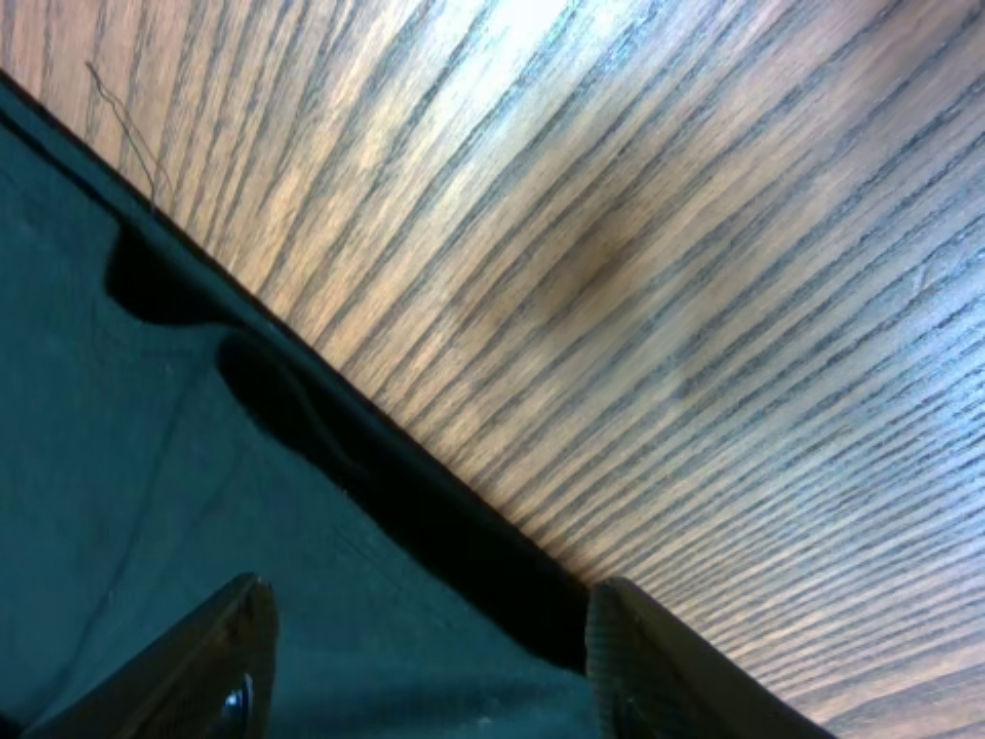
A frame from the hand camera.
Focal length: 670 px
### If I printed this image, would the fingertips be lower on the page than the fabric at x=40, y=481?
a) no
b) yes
b) yes

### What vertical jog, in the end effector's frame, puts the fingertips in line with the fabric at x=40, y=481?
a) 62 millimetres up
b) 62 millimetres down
b) 62 millimetres down

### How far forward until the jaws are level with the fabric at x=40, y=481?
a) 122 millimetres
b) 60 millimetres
a) 122 millimetres

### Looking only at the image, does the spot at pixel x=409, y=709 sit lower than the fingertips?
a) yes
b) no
a) yes

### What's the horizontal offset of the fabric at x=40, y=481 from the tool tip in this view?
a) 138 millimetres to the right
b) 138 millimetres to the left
b) 138 millimetres to the left

